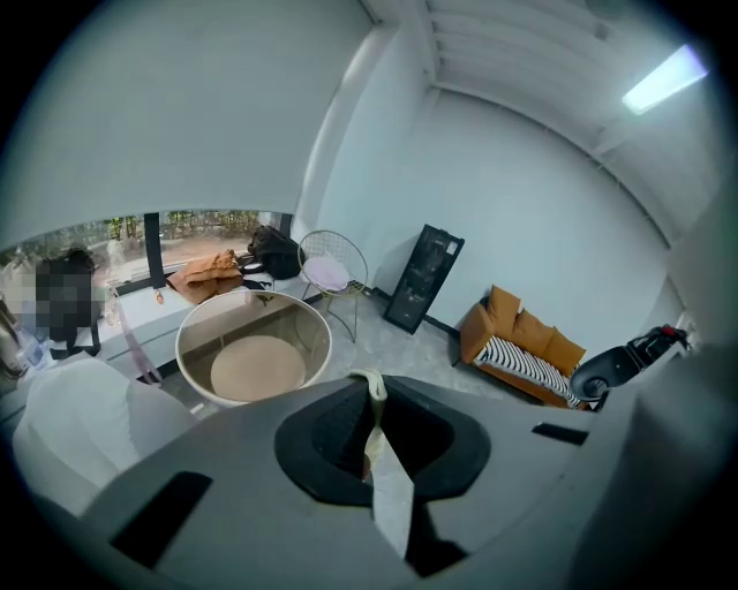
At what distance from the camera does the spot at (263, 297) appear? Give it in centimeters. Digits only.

82.3

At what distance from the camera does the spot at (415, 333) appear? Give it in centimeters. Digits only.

178.9

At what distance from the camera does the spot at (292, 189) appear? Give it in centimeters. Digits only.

100.7

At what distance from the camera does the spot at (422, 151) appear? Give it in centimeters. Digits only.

151.5

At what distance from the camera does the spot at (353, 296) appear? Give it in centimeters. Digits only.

202.2

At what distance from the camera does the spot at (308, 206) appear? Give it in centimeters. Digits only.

111.4

